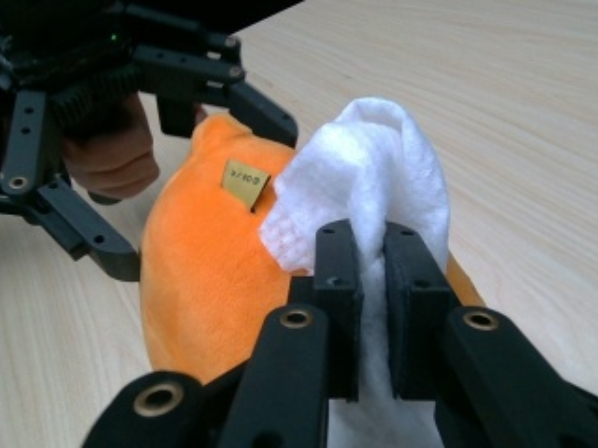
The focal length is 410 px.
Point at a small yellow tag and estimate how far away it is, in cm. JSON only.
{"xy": [245, 183], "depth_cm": 12.5}
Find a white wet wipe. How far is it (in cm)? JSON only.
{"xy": [367, 185], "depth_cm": 9.9}
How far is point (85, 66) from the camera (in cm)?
17.3
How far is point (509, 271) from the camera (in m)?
0.21
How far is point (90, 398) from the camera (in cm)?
21.1
